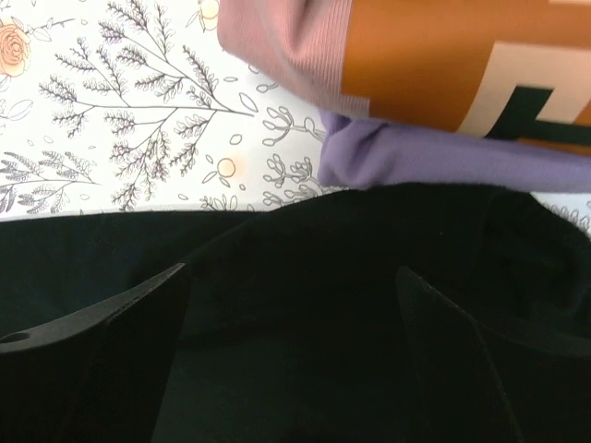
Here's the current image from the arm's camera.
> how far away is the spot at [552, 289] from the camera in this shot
13.1cm.
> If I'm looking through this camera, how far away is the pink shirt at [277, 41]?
7.9cm.
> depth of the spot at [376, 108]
8.4cm.
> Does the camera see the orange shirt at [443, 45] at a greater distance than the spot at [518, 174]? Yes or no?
No.
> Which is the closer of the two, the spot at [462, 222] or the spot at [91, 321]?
The spot at [91, 321].
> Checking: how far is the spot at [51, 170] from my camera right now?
19.8cm.
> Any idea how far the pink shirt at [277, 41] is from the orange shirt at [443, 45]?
3.5cm.
